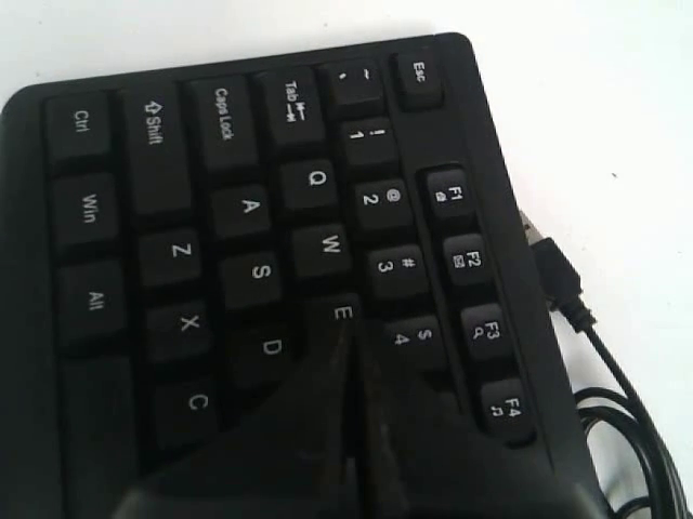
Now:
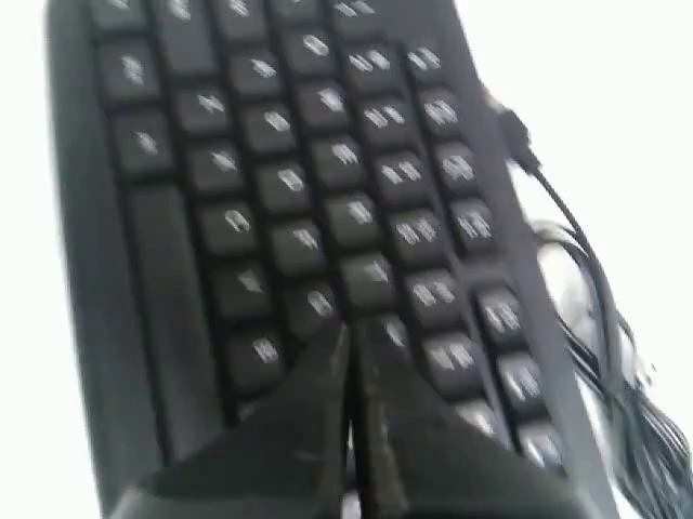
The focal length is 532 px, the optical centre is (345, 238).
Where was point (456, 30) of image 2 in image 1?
[487, 153]
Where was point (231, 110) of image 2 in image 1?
[202, 256]
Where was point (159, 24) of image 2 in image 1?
[126, 152]
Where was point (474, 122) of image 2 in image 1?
[511, 271]
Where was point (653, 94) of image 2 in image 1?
out of view
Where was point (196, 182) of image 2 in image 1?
[154, 355]
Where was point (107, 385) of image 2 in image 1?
out of view
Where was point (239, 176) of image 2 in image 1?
[210, 347]
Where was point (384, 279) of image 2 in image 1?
hidden
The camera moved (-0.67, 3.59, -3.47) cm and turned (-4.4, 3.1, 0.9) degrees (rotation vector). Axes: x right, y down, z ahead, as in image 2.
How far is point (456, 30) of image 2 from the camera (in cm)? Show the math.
In image 1: (487, 153)
Lens distortion: small
Corrected for the turn = (487, 153) rotated by (4.4, -3.1, -0.9) degrees = (457, 110)
Disparity in y = 110 - 30 = 80 px
Pixels from centre = 110 - 238 = -128 px
Depth = (focal length * move down - pixels from centre * move ahead) / disparity = (532 * 3.59 - (-128) * (-3.47)) / 80 = (1909.88 - 444.16) / 80 = 1465.72 / 80 = 18.3 cm
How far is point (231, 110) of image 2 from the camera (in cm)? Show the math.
In image 1: (202, 256)
Lens distortion: small
Corrected for the turn = (202, 256) rotated by (4.4, -3.1, -0.9) degrees = (171, 218)
Disparity in y = 218 - 110 = 108 px
Pixels from centre = 218 - 238 = -20 px
Depth = (focal length * move down - pixels from centre * move ahead) / disparity = (532 * 3.59 - (-20) * (-3.47)) / 108 = (1909.88 - 69.4) / 108 = 1840.48 / 108 = 17.0 cm
